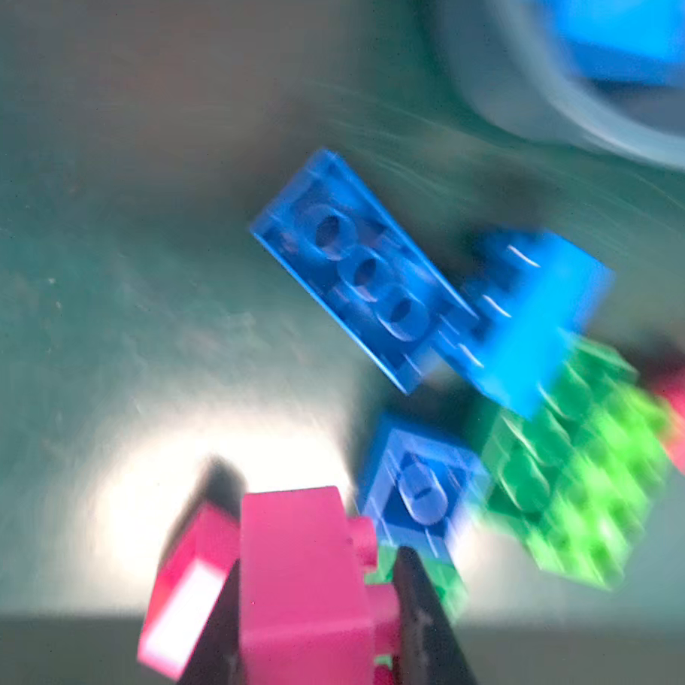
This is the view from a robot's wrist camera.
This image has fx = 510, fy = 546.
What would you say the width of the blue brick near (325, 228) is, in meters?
Around 0.032 m.
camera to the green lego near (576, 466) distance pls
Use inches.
Around 6.9 in.
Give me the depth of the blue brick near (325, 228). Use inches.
Around 6.0 in.
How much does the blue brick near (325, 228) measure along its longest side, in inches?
Around 2.6 in.
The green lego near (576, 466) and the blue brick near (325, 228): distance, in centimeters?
Around 11.6 cm.
